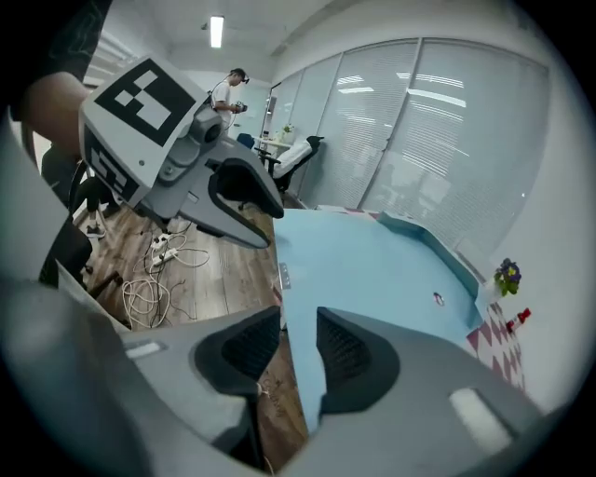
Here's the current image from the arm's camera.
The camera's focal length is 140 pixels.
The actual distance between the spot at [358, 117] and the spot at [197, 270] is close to 81.0 in.
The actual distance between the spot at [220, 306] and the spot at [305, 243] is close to 34.7 in.
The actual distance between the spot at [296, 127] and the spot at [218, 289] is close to 105.4 in.
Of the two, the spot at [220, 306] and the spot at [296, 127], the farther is the spot at [296, 127].
